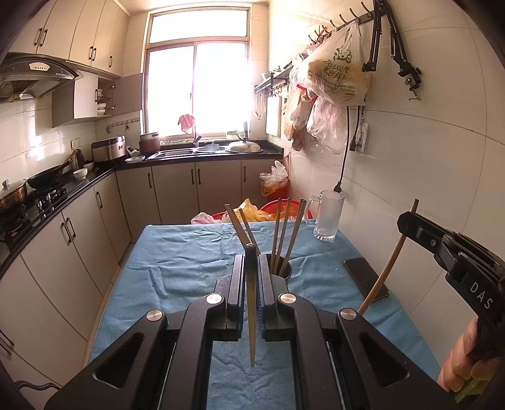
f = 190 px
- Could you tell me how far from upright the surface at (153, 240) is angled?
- 90 degrees
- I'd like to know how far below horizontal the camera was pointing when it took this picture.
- 25 degrees
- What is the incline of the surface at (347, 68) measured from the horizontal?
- 78 degrees
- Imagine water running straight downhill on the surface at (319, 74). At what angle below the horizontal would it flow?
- 63 degrees
